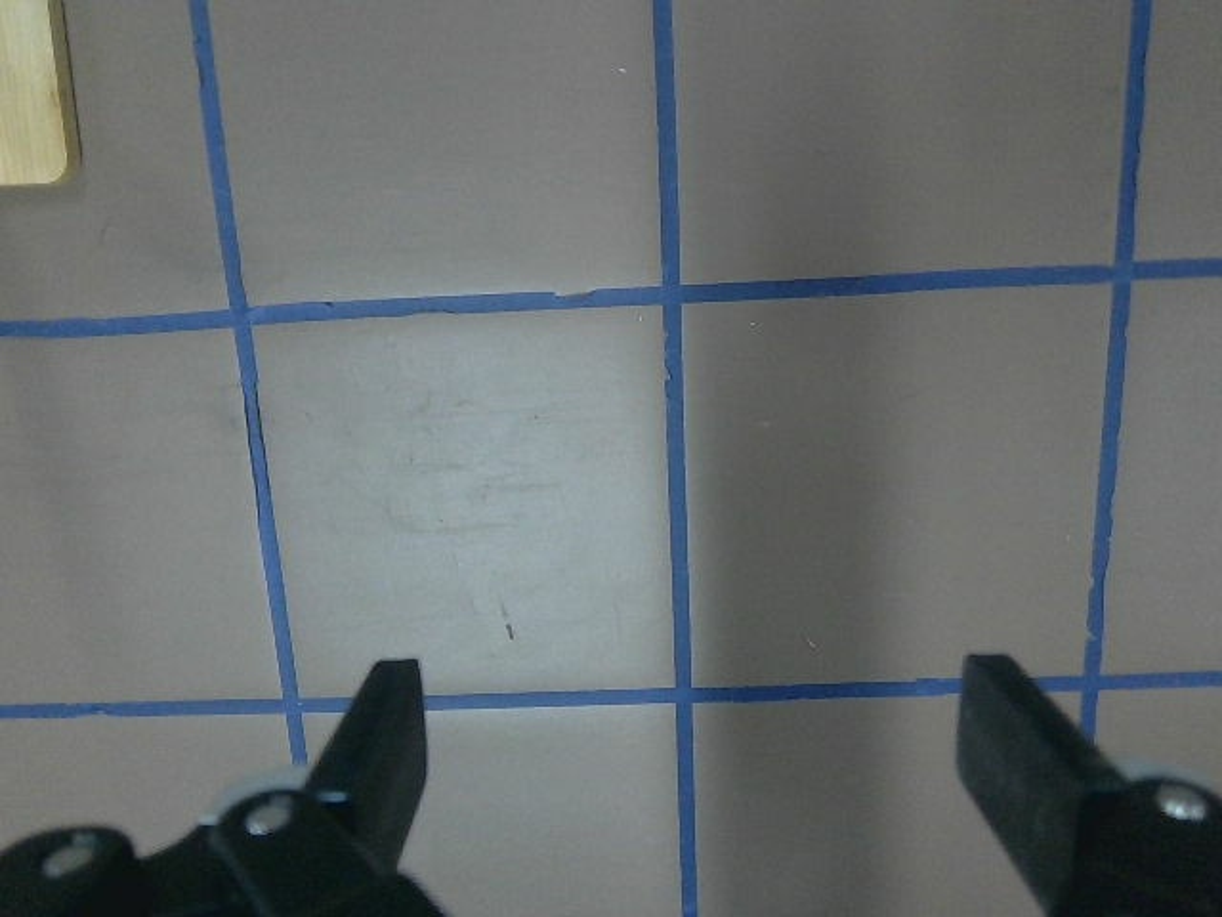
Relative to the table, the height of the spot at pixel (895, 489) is 0 cm.
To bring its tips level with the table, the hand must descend 34 cm.
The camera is 49 cm above the table.
